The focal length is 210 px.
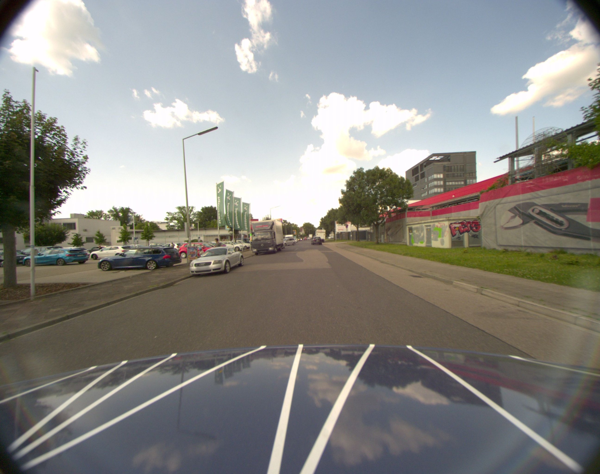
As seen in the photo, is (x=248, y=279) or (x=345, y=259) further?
(x=345, y=259)

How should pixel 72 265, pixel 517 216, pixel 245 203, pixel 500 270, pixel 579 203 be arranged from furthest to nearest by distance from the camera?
pixel 245 203 → pixel 72 265 → pixel 517 216 → pixel 579 203 → pixel 500 270

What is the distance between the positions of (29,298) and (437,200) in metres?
53.2

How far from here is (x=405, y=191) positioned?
24.9m

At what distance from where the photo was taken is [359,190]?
26.2 metres

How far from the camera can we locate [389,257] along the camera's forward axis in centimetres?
1637

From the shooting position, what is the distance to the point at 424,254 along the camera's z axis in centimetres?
1505

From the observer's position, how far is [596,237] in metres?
8.85

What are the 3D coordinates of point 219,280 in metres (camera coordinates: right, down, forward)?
(-3.65, 1.83, 9.42)

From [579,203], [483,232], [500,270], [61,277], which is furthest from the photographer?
[483,232]

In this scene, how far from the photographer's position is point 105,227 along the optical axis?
60325 mm

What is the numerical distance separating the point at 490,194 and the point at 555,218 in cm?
407

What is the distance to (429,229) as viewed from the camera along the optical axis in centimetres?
2130

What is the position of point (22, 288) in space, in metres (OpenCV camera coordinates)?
(-12.21, 2.15, 9.23)

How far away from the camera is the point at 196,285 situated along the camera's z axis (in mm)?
8719

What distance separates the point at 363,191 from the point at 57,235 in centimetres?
4778

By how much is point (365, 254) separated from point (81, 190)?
19.2 metres

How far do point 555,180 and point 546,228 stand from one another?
7.86 ft

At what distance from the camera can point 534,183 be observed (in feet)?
36.5

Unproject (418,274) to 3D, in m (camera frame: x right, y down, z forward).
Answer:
(5.34, 1.58, 9.58)

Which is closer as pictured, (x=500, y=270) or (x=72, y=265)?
(x=500, y=270)

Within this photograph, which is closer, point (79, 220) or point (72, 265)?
point (72, 265)

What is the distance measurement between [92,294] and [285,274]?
7.17 m
